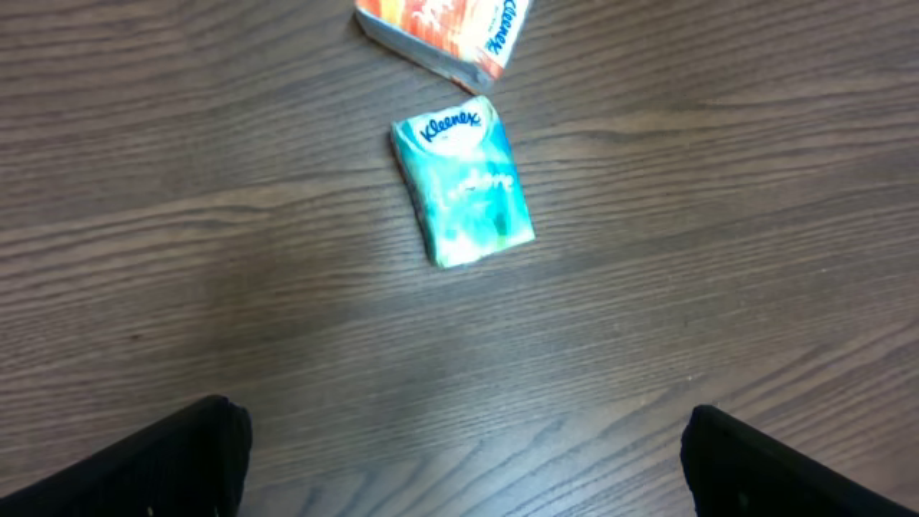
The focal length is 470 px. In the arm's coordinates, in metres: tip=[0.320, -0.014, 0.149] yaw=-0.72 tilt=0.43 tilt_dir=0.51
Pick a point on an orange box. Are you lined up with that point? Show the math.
Orange box: at (454, 35)
Going straight down, the gripper lands at: (414, 308)
Gap right in the picture: about 0.015 m
Gap up in the picture: about 0.133 m
Picture right, in the arm's axes = (cos(yaw), sin(yaw)) = (cos(-0.72), sin(-0.72)) = (0.752, -0.659)
Picture up, in the arm's axes = (-sin(yaw), cos(yaw)) = (0.659, 0.752)
Move = gap right * picture right + gap up * picture up = 0.015 * (0.752, -0.659) + 0.133 * (0.659, 0.752) = (0.099, 0.090) m
Goal = tip + move = (0.320, -0.014) + (0.099, 0.090) = (0.419, 0.076) m
Distance to move = sqrt(0.099^2 + 0.090^2) = 0.134 m
Lined up (within 0.02 m)? 0.134 >= 0.02, so no
